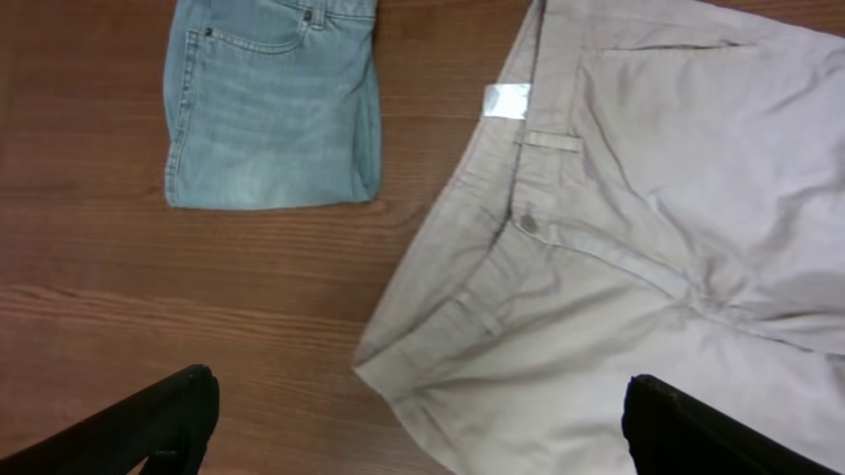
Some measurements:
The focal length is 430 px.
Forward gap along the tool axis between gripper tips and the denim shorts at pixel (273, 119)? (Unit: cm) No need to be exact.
37 cm forward.
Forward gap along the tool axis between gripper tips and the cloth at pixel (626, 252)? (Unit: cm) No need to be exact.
28 cm forward.
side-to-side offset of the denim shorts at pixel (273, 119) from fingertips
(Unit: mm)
Something like 153 mm to the left.
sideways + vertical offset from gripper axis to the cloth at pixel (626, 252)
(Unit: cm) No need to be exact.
Move 19 cm to the right and 12 cm down.
